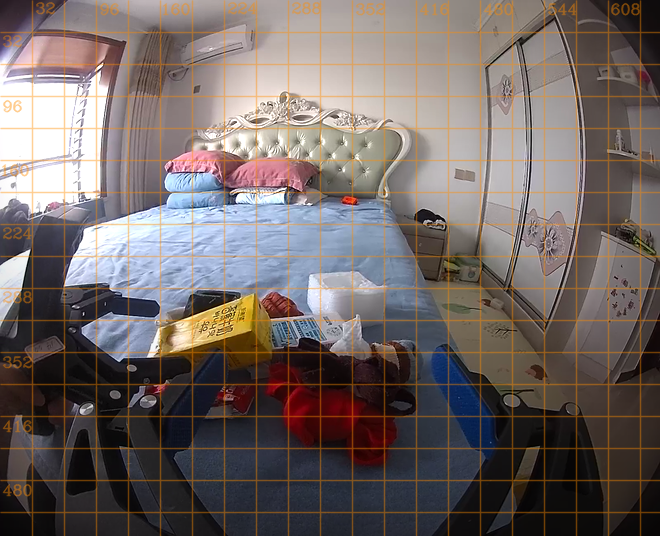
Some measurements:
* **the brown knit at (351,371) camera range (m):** 0.18
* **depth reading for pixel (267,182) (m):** 1.61
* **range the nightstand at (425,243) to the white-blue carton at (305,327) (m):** 1.72
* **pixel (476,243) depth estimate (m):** 2.05
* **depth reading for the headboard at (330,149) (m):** 1.88
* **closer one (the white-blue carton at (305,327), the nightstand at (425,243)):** white-blue carton
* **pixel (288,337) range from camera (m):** 0.24
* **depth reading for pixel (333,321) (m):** 0.27
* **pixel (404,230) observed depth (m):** 1.78
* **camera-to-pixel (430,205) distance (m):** 2.02
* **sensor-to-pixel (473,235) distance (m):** 2.04
